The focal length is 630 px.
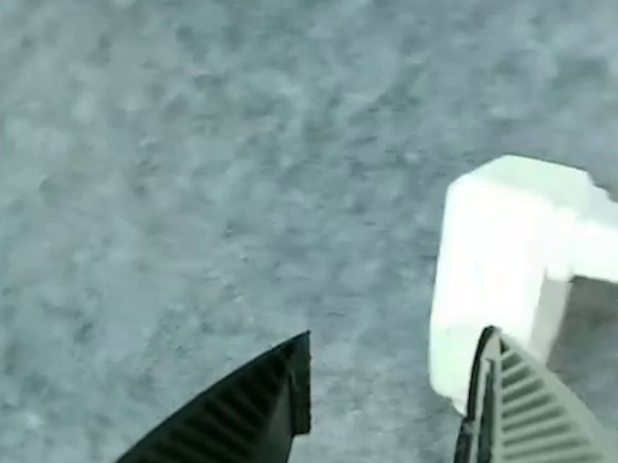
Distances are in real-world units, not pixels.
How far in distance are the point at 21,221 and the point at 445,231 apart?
0.318ft

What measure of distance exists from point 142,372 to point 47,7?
0.284ft

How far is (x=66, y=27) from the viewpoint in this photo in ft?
0.440

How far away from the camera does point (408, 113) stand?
13.4 cm

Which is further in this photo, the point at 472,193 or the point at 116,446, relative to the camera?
the point at 116,446

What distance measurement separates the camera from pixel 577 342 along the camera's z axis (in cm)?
14.9

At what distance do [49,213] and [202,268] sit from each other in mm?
36

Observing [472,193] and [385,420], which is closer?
[472,193]

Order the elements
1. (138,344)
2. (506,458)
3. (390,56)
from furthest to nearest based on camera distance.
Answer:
(138,344)
(390,56)
(506,458)

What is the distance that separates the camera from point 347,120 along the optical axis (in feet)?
0.445

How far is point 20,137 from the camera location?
5.65 inches

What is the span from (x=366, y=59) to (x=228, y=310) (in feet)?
0.218

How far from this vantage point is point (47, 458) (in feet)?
0.574

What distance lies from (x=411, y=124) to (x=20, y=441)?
13.3cm

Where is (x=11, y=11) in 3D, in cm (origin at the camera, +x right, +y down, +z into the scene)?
(-6.0, -4.4, 13.4)

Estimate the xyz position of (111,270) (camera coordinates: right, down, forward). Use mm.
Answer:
(-47, 9, 153)

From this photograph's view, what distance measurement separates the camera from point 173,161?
14.2 centimetres

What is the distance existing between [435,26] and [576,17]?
0.027 meters

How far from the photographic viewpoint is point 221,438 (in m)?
0.097

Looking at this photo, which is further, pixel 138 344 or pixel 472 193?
pixel 138 344

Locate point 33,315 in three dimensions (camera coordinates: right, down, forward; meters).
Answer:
(-0.067, 0.021, 0.159)

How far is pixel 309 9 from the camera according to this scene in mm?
129

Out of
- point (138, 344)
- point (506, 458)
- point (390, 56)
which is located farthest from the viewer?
point (138, 344)
